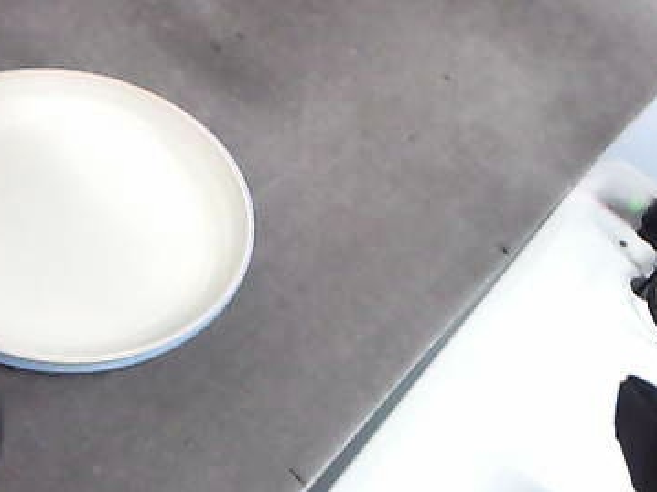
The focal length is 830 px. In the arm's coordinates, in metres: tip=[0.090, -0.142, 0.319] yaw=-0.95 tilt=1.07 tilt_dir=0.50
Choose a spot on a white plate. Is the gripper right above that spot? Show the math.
White plate: pixel (55, 214)
Going straight down, the gripper lands: below the image
Gap right in the image: about -0.089 m
Gap up in the image: about 0.250 m
Image right, in the arm's axes = (cos(yaw), sin(yaw)) = (cos(-0.95), sin(-0.95)) = (0.582, -0.813)
Image up, in the arm's axes = (-sin(yaw), cos(yaw)) = (0.813, 0.582)
Move = gap right * image right + gap up * image up = -0.089 * (0.582, -0.813) + 0.250 * (0.813, 0.582) = (0.151, 0.218) m
New position = tip + move = (0.090, -0.142) + (0.151, 0.218) = (0.241, 0.076) m
Distance to move = sqrt(0.151^2 + 0.218^2) = 0.265 m
Lined up (within 0.02 m)? 0.265 >= 0.02, so no
